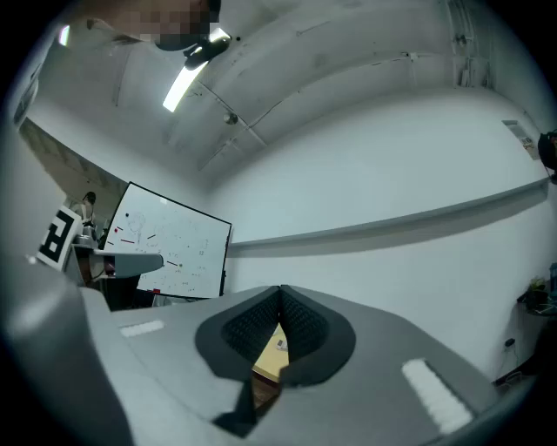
Checking: how far is the point at column 210, row 217 from my camera right now?
1.35 metres
The point at column 247, row 115 is how far from the camera?
1.57 metres
Can you see whether the point at column 234, row 259 or the point at column 192, row 198 is farther from the camera?
The point at column 192, row 198
What's the z-distance of the point at column 262, row 276 from the camera?
1.25 metres
How far away does the point at column 223, row 172 sit from the point where this was shot?
2.52 metres
Distance between the point at column 210, row 217 and the point at column 223, row 172 please
1.57 metres
